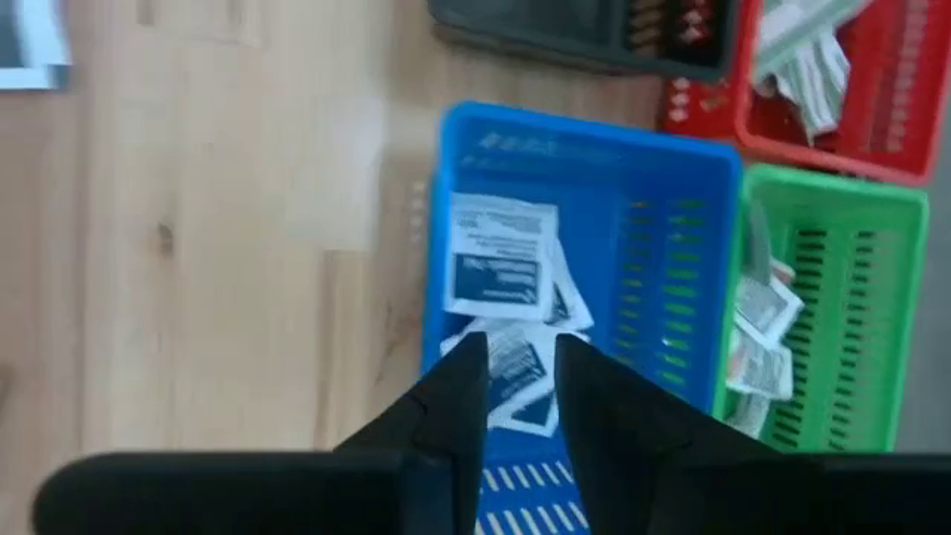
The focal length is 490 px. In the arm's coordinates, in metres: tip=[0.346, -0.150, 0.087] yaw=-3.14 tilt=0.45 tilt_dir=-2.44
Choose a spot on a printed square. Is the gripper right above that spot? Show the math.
Printed square: at (502, 254)
Where the gripper would land: (421, 296)
Error right in the image ≈ 0.032 m
Error up in the image ≈ 0.017 m
Image right, in the arm's axes = (cos(yaw), sin(yaw)) = (cos(-3.14), sin(-3.14)) = (-1.000, -0.002)
Image up, in the arm's axes = (-sin(yaw), cos(yaw)) = (0.002, -1.000)
Move = error right × image right + error up × image up = 0.032 × (-1.000, -0.002) + 0.017 × (0.002, -1.000) = (-0.032, -0.017) m
Goal = tip + move = (0.346, -0.150) + (-0.032, -0.017) = (0.314, -0.167) m
Distance to move = √((-0.032)² + (-0.017)²) = 0.036 m
Lined up (within 0.02 m)? 0.036 ≥ 0.02, so no
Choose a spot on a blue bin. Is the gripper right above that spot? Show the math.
Blue bin: at (684, 268)
Where the gripper would land: (421, 296)
Error right in the image ≈ 0.096 m
Error up in the image ≈ 0.012 m
Image right, in the arm's axes = (cos(yaw), sin(yaw)) = (cos(-3.14), sin(-3.14)) = (-1.000, -0.002)
Image up, in the arm's axes = (-sin(yaw), cos(yaw)) = (0.002, -1.000)
Move = error right × image right + error up × image up = 0.096 × (-1.000, -0.002) + 0.012 × (0.002, -1.000) = (-0.096, -0.012) m
Goal = tip + move = (0.346, -0.150) + (-0.096, -0.012) = (0.250, -0.162) m
Distance to move = √((-0.096)² + (-0.012)²) = 0.097 m
Lined up (within 0.02 m)? 0.097 ≥ 0.02, so no
